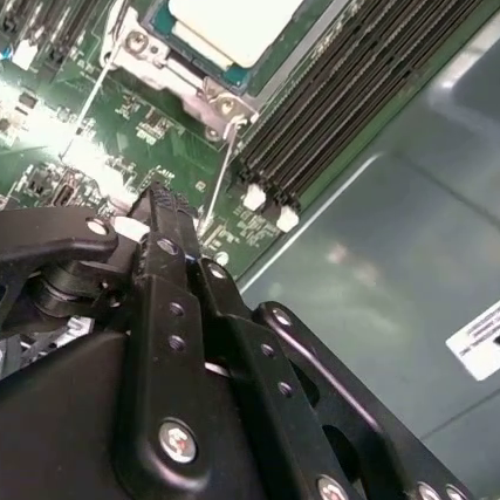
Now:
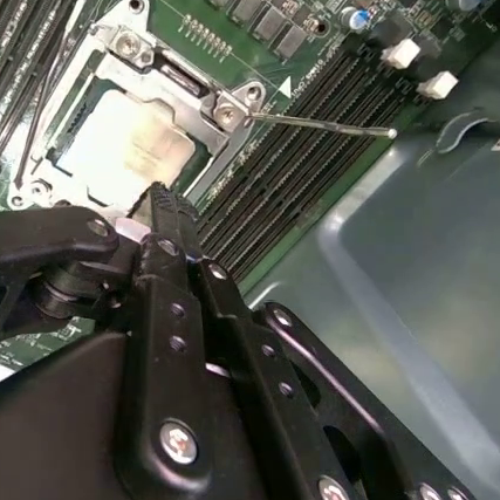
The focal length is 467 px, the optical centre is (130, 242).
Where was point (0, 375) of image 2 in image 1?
hidden
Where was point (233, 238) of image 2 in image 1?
[334, 104]
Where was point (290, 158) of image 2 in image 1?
[406, 6]
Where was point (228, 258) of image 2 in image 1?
[327, 129]
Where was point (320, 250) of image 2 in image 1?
[430, 111]
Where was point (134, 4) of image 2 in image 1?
out of view
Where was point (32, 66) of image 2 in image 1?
out of view
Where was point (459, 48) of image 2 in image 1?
out of view
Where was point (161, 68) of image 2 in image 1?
out of view
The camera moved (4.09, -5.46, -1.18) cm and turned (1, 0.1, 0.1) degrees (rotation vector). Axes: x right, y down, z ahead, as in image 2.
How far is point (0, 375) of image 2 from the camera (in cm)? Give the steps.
Same point in image 1: hidden, so can't triangulate
Estimated depth ≈ 28.0 cm
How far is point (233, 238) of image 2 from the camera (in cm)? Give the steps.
Same point in image 1: (334, 104)
Lens distortion: small
With the camera's turn undone = (334, 104) rotated by (-1, -0.1, -0.1) degrees = (332, 113)
Disparity in y = 113 - 238 = -125 px
Pixels from centre = 113 - 242 = -129 px
Depth = (focal length × move down - pixels from centre × move ahead) / disparity = (467 × (-5.46) - (-129) × (-1.18)) / (-125) = (-2549.82 - 152.22) / (-125) = -2702.04 / (-125) = 21.6 cm
